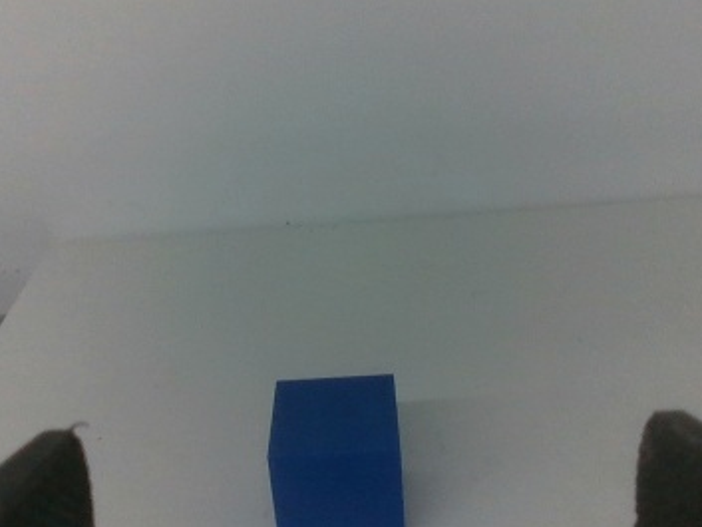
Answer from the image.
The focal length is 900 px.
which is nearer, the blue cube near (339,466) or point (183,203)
It looks like the blue cube near (339,466) is nearer.
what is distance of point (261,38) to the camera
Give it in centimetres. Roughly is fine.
It's roughly 57 cm from the lens.
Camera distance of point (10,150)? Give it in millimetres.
Approximately 606 mm.
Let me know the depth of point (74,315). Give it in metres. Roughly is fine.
Roughly 0.55 m.
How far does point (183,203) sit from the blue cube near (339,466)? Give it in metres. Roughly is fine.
About 0.33 m.
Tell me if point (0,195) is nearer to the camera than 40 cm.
no
